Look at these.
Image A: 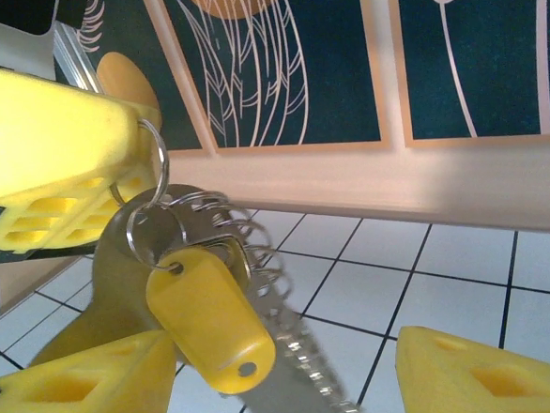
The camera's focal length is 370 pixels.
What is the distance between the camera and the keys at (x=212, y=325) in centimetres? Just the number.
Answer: 9.2
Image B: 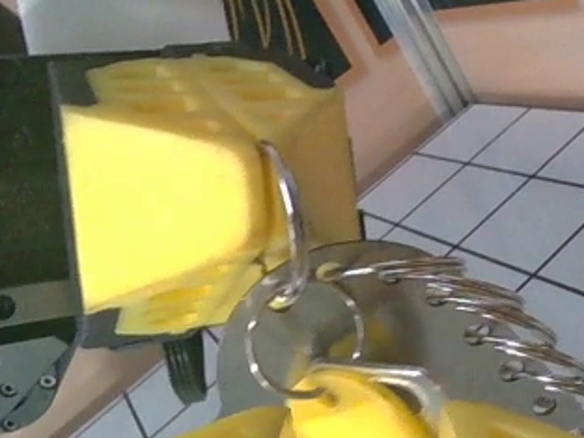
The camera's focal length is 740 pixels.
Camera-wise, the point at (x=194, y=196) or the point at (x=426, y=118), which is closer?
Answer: point at (x=194, y=196)
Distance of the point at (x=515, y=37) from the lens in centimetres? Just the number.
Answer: 74.8
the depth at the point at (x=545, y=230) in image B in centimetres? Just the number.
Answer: 57.9
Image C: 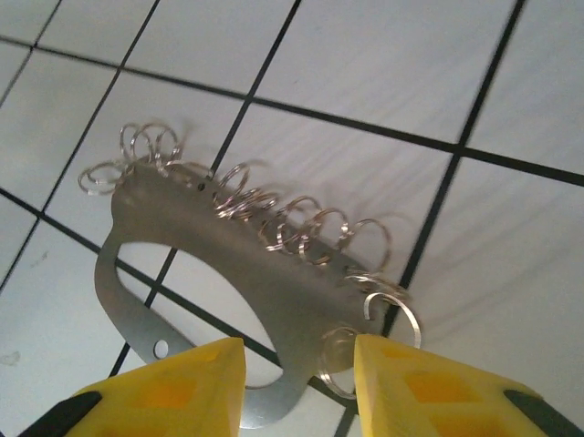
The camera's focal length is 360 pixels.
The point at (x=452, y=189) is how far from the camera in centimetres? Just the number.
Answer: 13.2
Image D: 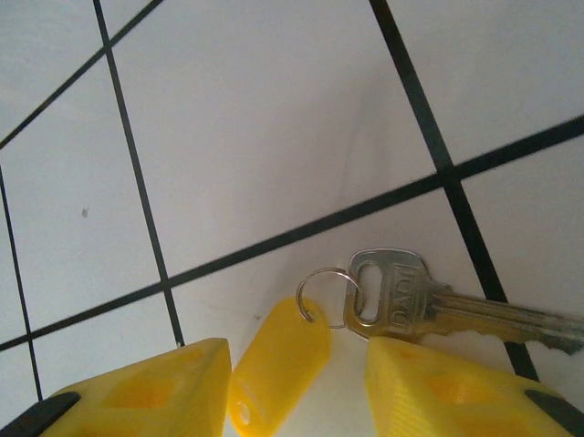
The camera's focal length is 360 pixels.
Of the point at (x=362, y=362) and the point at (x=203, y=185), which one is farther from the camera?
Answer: point at (x=203, y=185)
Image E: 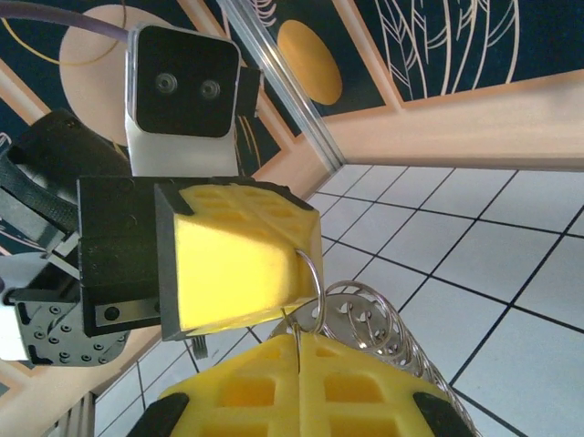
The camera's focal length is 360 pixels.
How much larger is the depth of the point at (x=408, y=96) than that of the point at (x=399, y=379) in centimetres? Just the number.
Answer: 50.8
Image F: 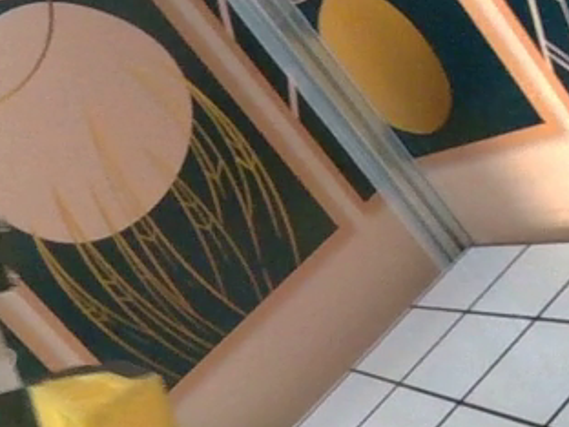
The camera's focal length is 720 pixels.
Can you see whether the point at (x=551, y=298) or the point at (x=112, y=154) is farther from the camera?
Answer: point at (x=112, y=154)
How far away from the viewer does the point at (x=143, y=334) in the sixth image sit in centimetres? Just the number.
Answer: 76.9
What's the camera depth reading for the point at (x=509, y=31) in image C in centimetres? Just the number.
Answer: 14.0
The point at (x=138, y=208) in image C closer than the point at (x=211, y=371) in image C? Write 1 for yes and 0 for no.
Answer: 0
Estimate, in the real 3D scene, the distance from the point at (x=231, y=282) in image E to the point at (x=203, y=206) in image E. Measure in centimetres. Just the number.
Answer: 2.9
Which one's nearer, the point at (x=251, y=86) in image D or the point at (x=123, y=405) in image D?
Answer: point at (x=123, y=405) in image D
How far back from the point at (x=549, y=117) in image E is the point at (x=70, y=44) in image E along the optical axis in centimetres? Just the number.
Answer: 18.9
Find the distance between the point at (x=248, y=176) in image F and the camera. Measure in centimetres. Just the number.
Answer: 82.6
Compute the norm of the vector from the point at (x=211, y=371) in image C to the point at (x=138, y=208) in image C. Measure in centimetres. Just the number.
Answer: 13.2
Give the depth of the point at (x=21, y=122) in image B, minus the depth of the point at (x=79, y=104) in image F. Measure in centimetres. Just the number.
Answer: -60.0
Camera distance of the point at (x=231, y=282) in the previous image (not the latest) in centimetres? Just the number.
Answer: 9.8
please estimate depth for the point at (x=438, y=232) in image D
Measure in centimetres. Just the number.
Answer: 8.6
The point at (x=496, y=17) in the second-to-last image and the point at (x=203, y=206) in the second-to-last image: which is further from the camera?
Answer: point at (x=496, y=17) in the second-to-last image
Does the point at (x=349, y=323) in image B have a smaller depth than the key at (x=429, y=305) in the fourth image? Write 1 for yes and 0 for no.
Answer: 0
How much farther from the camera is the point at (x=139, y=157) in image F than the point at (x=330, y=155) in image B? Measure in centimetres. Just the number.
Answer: 65.8
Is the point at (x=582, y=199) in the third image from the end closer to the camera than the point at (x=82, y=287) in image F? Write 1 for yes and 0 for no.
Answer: 1
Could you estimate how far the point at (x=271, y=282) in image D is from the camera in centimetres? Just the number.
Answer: 10.9
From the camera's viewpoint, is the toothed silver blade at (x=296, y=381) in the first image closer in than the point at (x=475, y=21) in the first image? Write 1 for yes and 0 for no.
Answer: 1
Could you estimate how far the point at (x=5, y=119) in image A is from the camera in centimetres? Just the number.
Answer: 8.5
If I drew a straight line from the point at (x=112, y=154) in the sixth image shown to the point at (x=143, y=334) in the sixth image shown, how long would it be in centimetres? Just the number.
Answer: 19.8
